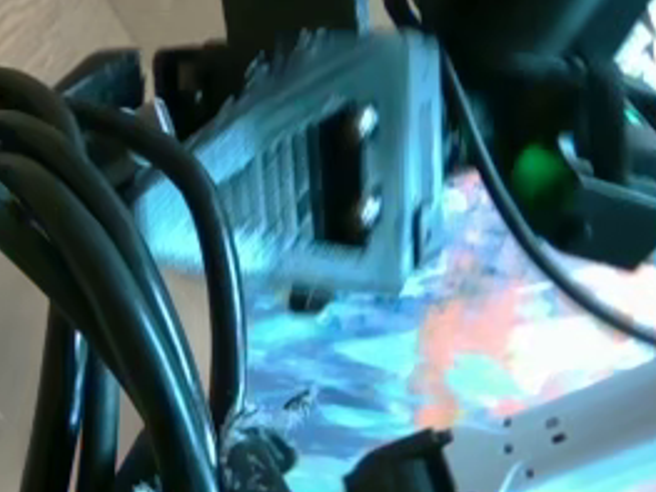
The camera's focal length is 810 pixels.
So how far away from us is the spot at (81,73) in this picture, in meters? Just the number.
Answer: 0.237
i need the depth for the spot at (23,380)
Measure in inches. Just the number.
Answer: 16.2
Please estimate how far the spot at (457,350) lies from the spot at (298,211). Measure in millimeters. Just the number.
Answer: 1065
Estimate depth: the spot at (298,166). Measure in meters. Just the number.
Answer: 0.186
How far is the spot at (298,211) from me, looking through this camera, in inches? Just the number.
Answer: 7.4
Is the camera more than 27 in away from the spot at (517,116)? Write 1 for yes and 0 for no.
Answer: 0
